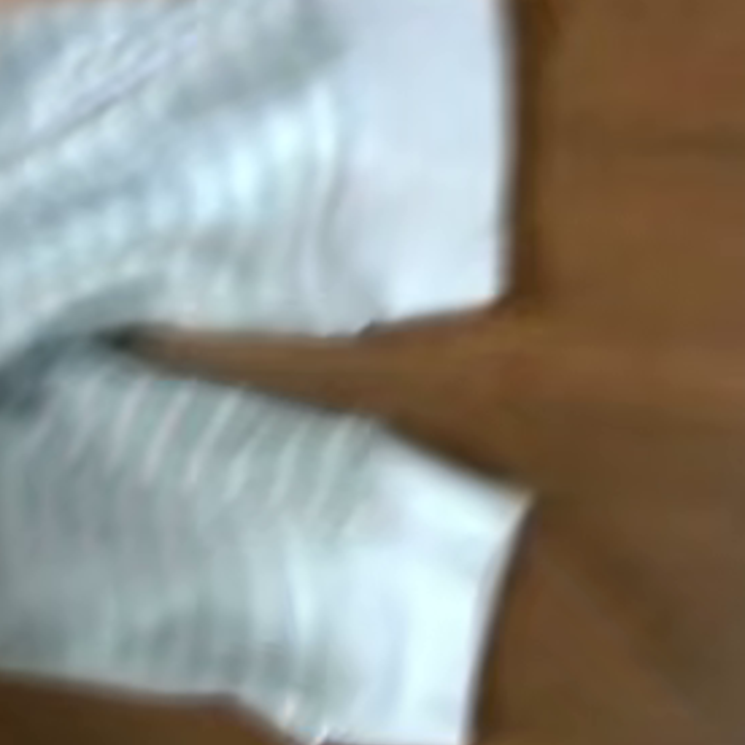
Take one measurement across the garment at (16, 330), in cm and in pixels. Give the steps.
True size ≈ 16.3 cm
Opposite edges: (16, 14), (16, 670)
Size in pixels = 670 - 14 = 656 px
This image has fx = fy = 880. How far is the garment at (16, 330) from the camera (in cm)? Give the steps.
Depth = focal length * true size / size in pixels = 880 * 16.3 / 656 = 21.9 cm
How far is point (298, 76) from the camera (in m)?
0.184
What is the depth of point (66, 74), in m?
0.195
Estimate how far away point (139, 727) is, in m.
0.223
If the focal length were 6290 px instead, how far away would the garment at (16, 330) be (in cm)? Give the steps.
Depth = focal length * true size / size in pixels = 6290 * 16.3 / 656 = 156.3 cm
